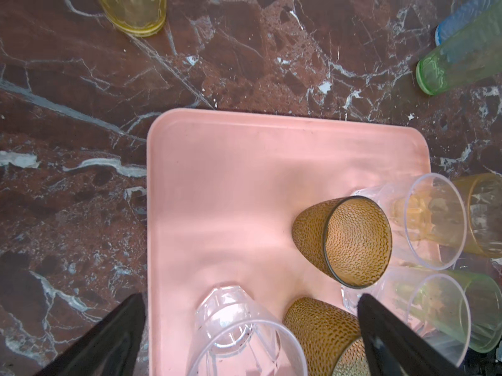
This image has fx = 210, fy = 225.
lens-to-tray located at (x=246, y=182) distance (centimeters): 24.0
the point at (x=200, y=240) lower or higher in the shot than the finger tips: higher
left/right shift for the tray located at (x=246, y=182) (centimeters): 0.4 to the left
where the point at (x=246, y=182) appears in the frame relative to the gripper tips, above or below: above
